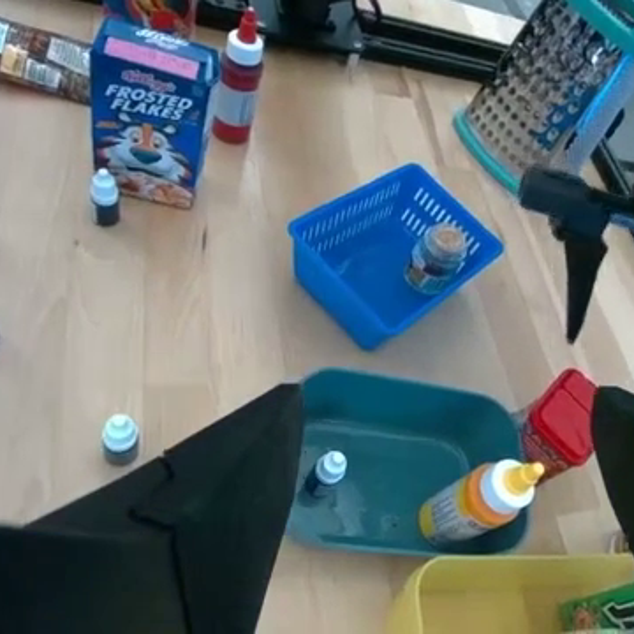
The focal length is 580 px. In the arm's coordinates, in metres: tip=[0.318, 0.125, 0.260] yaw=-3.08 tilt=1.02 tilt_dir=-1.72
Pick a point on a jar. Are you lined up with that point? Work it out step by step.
Jar: pixel (439, 259)
Spot straight below the gripper: (260, 620)
Gap right in the picture ≈ 0.100 m
Gap up in the picture ≈ 0.258 m
Picture right, in the arm's axes = (cos(yaw), sin(yaw)) = (cos(-3.08), sin(-3.08)) = (-0.998, -0.062)
Picture up, in the arm's axes = (-sin(yaw), cos(yaw)) = (0.062, -0.998)
Move = gap right × picture right + gap up × picture up = 0.100 × (-0.998, -0.062) + 0.258 × (0.062, -0.998) = (-0.084, -0.264) m
Target = tip + move = (0.318, 0.125) + (-0.084, -0.264) = (0.234, -0.139) m
Distance to move = √((-0.084)² + (-0.264)²) = 0.277 m
Lined up (within 0.02 m)? 0.277 ≥ 0.02, so no
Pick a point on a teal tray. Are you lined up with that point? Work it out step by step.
Teal tray: pixel (388, 439)
Spot straight below the gripper: (260, 620)
Gap right in the picture ≈ 0.074 m
Gap up in the picture ≈ 0.120 m
Picture right, in the arm's axes = (cos(yaw), sin(yaw)) = (cos(-3.08), sin(-3.08)) = (-0.998, -0.062)
Picture up, in the arm's axes = (-sin(yaw), cos(yaw)) = (0.062, -0.998)
Move = gap right × picture right + gap up × picture up = 0.074 × (-0.998, -0.062) + 0.120 × (0.062, -0.998) = (-0.066, -0.124) m
Target = tip + move = (0.318, 0.125) + (-0.066, -0.124) = (0.252, 0.001) m
Distance to move = √((-0.066)² + (-0.124)²) = 0.140 m
Lined up (within 0.02 m)? 0.140 ≥ 0.02, so no
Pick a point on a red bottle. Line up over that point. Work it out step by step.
Red bottle: pixel (243, 51)
Spot straight below the gripper: (260, 620)
Gap right in the picture ≈ -0.080 m
Gap up in the picture ≈ 0.383 m
Picture right, in the arm's axes = (cos(yaw), sin(yaw)) = (cos(-3.08), sin(-3.08)) = (-0.998, -0.062)
Picture up, in the arm's axes = (-sin(yaw), cos(yaw)) = (0.062, -0.998)
Move = gap right × picture right + gap up × picture up = -0.080 × (-0.998, -0.062) + 0.383 × (0.062, -0.998) = (0.104, -0.377) m
Target = tip + move = (0.318, 0.125) + (0.104, -0.377) = (0.422, -0.252) m
Distance to move = √(0.104² + (-0.377)²) = 0.391 m
Lined up to begin with (within 0.02 m)? 0.391 ≥ 0.02, so no
